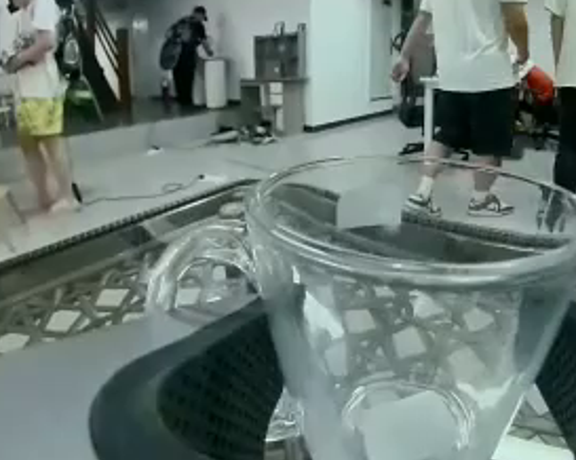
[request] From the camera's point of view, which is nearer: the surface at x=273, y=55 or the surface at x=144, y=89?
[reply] The surface at x=273, y=55.
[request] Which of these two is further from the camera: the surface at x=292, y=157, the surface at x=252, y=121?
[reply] The surface at x=252, y=121.
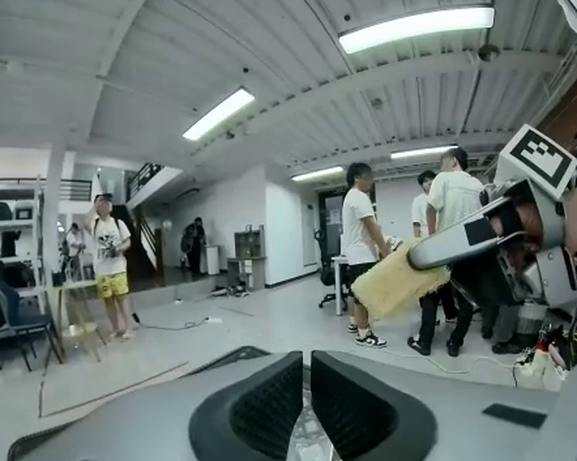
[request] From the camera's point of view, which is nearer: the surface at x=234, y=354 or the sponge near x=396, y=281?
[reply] The sponge near x=396, y=281.
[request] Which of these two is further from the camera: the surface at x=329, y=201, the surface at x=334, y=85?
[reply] The surface at x=329, y=201.
